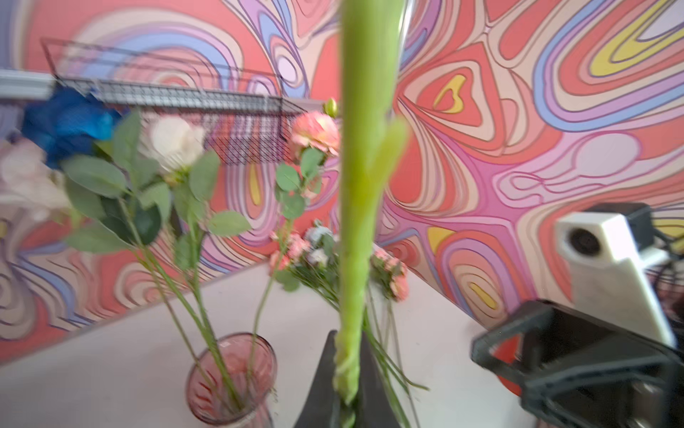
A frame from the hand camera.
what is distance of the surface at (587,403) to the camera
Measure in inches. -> ~6.0 in.
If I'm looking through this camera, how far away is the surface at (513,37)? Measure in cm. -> ~56.0 cm.
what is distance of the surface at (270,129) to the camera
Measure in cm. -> ~64.2 cm.
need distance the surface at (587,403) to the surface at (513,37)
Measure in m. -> ~0.685 m.
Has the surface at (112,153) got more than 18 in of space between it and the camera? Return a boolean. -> False
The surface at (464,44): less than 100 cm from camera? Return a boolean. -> True
